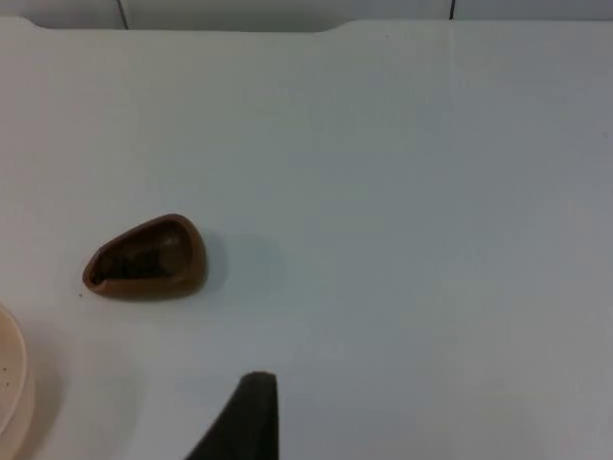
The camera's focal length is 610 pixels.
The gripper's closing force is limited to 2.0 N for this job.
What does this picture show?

A pale tabletop holds a brown hollow object with a tapered end, with part of a cream rounded object at the left edge and a dark gripper part at the bottom.

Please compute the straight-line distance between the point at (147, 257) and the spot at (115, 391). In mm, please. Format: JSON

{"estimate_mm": 114}

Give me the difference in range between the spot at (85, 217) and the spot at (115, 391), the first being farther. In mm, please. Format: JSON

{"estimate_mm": 115}

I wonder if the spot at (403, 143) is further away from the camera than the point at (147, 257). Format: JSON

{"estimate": true}

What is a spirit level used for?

A spirit level is used to check whether a surface is horizontal or vertical.

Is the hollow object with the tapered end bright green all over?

No, that object is brown, not bright green.

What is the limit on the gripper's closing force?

The closing force is limited to 2.0 N.

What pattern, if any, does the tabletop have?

None, it is plain

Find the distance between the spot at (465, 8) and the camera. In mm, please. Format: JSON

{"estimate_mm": 723}

